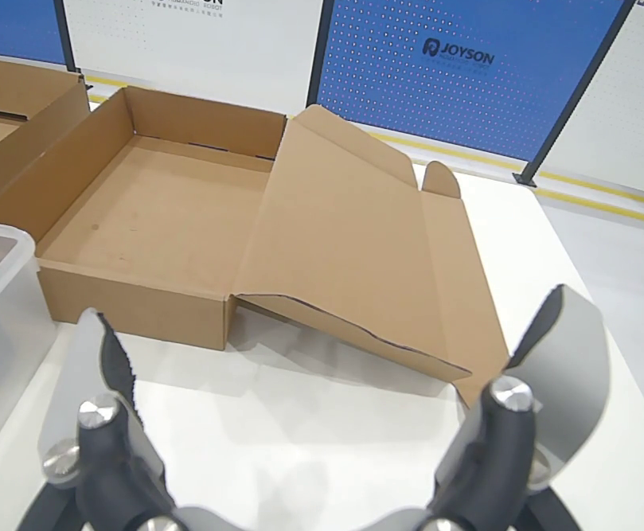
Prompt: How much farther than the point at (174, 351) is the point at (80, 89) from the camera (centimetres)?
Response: About 16.6 cm.

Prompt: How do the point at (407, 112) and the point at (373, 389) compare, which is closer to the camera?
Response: The point at (373, 389).

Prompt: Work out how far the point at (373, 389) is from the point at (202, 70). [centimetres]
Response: About 249.7 cm.

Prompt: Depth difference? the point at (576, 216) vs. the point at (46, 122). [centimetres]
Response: About 187.0 cm.

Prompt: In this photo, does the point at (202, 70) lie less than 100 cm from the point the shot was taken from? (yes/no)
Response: No.

